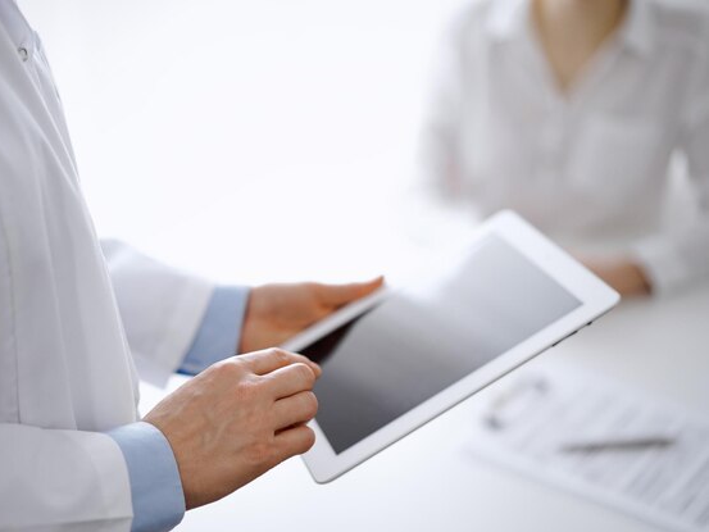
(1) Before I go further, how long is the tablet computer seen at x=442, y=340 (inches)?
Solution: I'd guess 8.9 in.
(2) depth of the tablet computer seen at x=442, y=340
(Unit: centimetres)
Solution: Estimated at 95.2 cm.
